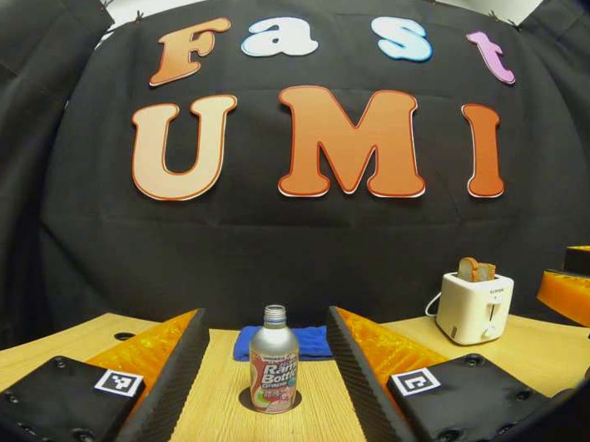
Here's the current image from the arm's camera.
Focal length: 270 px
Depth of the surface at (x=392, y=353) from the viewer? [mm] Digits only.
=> 92
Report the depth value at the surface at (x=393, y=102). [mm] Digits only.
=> 596
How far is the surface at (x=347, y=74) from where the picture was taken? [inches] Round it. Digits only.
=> 24
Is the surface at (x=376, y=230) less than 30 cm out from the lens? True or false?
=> False.
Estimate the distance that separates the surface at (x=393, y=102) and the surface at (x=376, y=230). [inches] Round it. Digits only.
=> 15
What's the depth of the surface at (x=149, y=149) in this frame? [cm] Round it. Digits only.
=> 59
